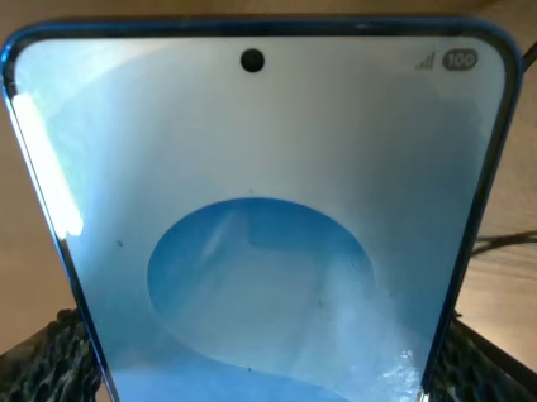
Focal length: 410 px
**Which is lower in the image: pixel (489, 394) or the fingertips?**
Pixel (489, 394).

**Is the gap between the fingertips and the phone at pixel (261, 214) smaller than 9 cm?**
Yes.

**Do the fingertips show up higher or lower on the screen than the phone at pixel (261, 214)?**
Lower.

